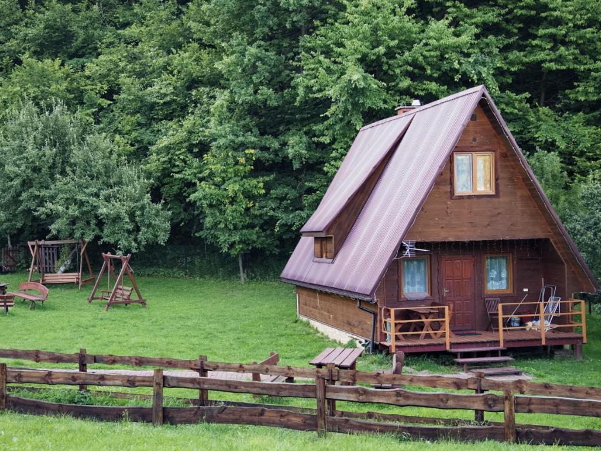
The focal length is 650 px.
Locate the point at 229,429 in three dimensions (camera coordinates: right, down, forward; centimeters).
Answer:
(-106, 306, 972)

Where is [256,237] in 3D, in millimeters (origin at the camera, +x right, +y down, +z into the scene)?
(-2238, 636, 33215)

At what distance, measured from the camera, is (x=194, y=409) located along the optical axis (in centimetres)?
982

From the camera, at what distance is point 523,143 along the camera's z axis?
3288cm

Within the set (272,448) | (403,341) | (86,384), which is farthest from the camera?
(403,341)

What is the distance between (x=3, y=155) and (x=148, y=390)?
80.6 ft

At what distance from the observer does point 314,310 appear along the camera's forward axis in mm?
22521

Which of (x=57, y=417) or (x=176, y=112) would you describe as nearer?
(x=57, y=417)

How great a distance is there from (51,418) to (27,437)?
1.19 m

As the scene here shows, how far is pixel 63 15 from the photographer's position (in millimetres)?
43794

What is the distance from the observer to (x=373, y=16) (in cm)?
3024

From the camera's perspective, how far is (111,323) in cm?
2185

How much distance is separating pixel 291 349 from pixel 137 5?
3496 centimetres

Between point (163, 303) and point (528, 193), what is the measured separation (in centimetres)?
1547

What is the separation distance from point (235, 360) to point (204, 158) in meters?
19.0

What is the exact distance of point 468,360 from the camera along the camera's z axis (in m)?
16.8

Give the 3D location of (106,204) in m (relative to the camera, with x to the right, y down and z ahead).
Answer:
(-9.26, -1.01, 31.03)

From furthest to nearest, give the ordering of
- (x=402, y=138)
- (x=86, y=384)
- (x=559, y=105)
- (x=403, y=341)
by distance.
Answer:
(x=559, y=105) → (x=402, y=138) → (x=403, y=341) → (x=86, y=384)

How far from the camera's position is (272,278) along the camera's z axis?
35882mm

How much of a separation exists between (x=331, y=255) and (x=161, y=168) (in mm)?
17443

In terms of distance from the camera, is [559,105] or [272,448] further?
[559,105]

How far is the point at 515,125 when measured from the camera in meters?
31.9
